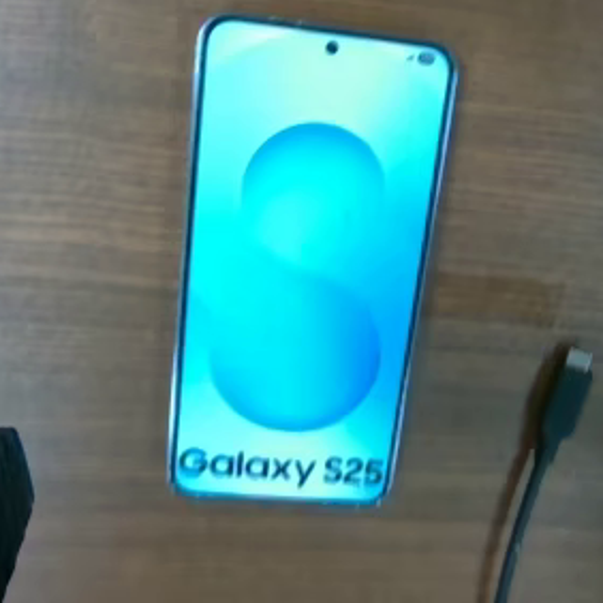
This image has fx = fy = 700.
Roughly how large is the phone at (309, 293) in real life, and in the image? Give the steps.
Physical span ≈ 14.4 cm
Edges: (295, 498), (329, 31)
Span in the image = √((329 - 295)² + (498 - 31)²) = 468 px
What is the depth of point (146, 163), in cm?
19.7
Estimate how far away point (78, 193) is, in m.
0.196
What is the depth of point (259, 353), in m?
0.206
